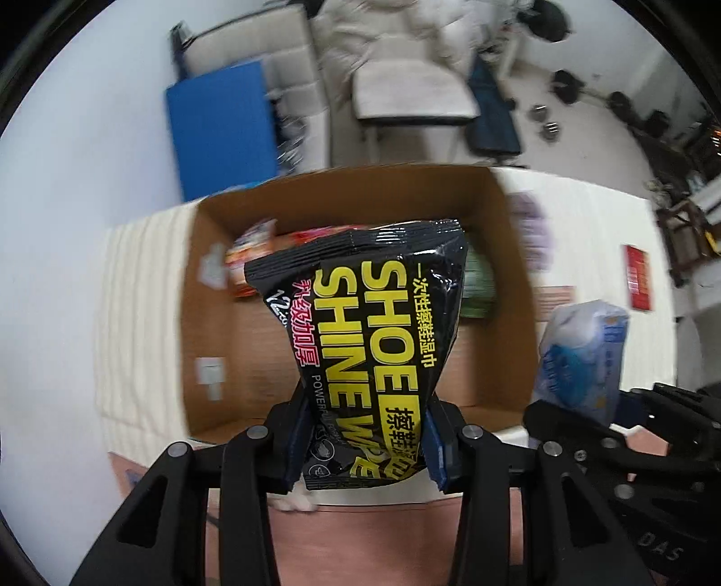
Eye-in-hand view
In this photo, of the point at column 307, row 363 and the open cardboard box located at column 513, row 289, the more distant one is the open cardboard box located at column 513, row 289.
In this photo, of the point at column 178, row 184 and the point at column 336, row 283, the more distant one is the point at column 178, row 184.
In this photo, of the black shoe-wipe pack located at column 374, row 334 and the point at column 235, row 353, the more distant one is the point at column 235, row 353.
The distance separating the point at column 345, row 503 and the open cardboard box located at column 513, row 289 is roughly 314 mm.
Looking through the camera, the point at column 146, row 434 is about 300 mm away.
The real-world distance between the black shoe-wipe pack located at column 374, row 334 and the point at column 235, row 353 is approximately 283 mm.
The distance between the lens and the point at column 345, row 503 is 276 mm.
